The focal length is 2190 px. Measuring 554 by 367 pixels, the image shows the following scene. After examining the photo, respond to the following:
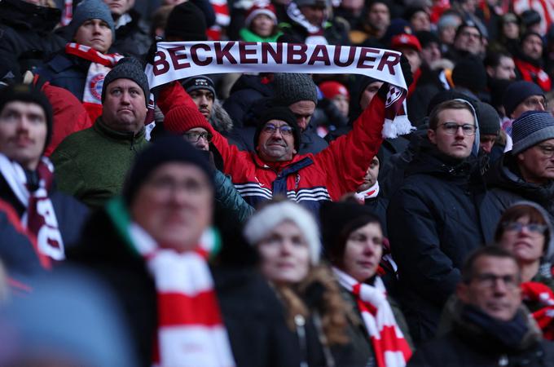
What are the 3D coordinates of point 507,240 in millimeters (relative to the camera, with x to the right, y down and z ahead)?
(1324, 324, 12531)

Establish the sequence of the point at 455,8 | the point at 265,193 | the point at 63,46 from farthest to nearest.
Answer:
1. the point at 455,8
2. the point at 63,46
3. the point at 265,193

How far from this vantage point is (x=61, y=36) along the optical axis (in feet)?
65.2

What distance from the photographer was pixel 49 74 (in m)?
16.9

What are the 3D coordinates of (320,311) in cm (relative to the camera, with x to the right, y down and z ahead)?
(20, 59, 1005)

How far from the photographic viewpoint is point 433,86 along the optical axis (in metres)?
22.0

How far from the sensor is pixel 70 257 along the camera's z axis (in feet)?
26.9

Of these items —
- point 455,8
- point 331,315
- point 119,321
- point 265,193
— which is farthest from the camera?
point 455,8

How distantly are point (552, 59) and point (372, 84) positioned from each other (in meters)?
12.7

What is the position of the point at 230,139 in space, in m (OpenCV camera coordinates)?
(-0.35, -0.33, 16.61)

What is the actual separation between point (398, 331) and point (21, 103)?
2.30 metres

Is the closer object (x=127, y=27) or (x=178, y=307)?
(x=178, y=307)

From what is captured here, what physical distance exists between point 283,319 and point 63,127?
6632 millimetres

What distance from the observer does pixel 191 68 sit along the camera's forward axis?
1571cm

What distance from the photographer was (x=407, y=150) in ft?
54.4

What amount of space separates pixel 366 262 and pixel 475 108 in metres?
6.89

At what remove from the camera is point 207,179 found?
8.31 metres

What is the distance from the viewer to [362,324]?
1114 centimetres

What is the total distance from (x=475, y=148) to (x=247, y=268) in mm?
6805

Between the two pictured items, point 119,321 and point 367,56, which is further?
point 367,56

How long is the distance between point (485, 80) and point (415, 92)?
4.62 ft

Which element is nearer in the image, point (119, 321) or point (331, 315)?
point (119, 321)

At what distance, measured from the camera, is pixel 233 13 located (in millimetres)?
26312
